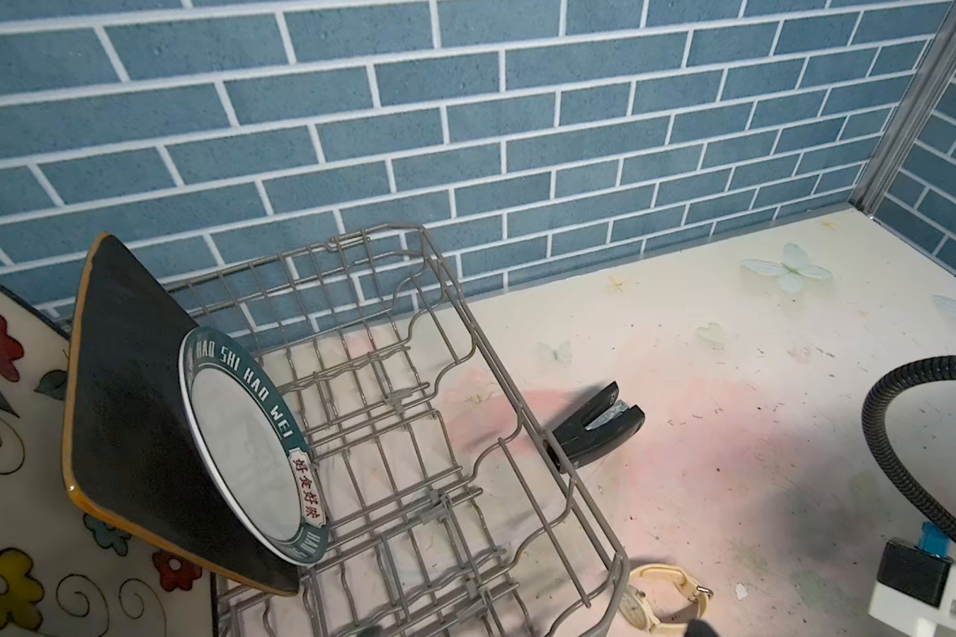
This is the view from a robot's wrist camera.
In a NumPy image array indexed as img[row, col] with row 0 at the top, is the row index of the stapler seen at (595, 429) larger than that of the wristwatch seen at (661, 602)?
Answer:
no
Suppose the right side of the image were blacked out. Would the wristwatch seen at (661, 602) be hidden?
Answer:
yes
